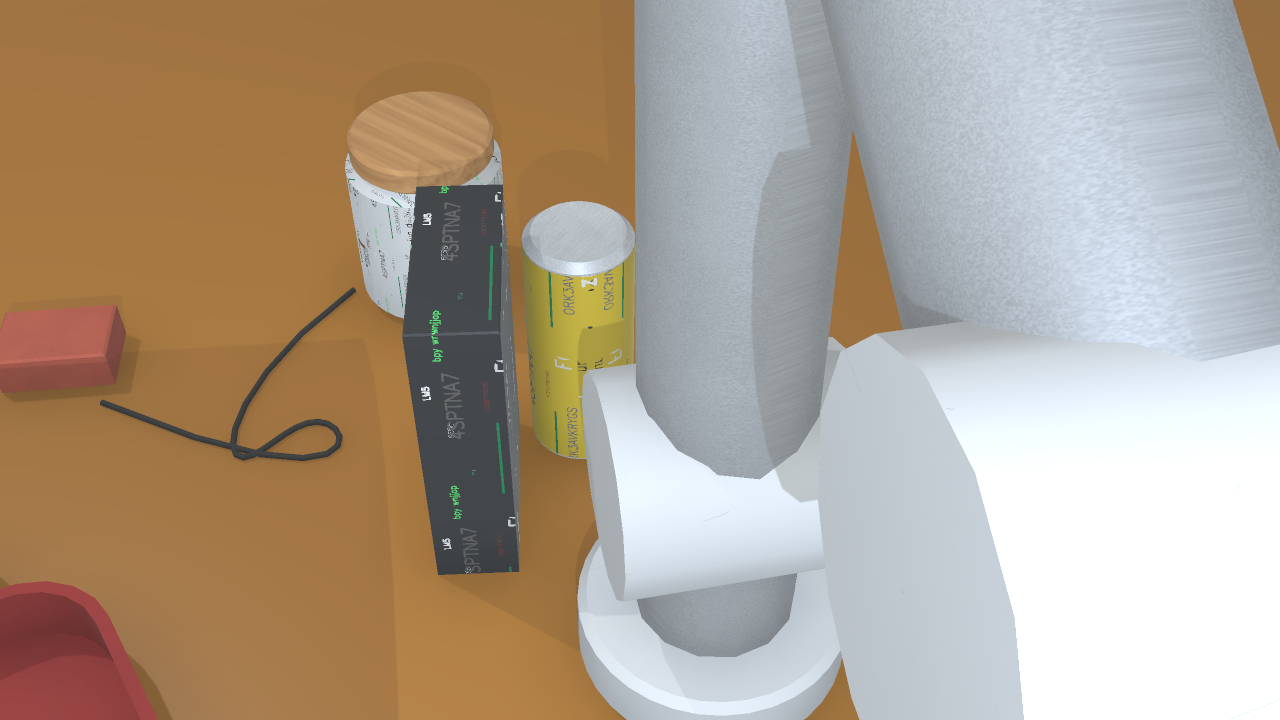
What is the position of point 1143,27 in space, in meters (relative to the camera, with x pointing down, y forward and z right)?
(-0.054, 0.221, 0.082)

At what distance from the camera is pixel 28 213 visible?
844 millimetres

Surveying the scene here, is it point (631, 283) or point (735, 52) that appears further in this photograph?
point (631, 283)

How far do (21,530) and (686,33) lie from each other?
45.8 cm

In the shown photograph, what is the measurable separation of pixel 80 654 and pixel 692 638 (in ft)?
0.917

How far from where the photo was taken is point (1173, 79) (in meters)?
0.220

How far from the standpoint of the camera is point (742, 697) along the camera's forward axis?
0.566 meters

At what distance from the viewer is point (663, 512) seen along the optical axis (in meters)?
0.497

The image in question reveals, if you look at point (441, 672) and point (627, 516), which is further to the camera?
point (441, 672)

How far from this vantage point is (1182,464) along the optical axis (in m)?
0.196

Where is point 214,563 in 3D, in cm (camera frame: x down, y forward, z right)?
(9.8, 65.4, -20.6)

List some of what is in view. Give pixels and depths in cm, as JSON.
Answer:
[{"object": "block", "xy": [60, 348], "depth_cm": 72.4}, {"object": "box", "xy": [464, 376], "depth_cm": 55.7}]

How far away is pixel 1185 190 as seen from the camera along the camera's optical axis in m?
0.216

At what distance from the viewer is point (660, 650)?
22.91 inches

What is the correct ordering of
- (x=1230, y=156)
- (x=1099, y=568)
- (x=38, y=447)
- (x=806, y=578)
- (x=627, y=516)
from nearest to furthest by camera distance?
(x=1099, y=568) → (x=1230, y=156) → (x=627, y=516) → (x=806, y=578) → (x=38, y=447)

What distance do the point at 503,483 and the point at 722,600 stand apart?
118mm

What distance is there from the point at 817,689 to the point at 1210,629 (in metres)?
0.408

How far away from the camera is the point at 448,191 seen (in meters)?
0.606
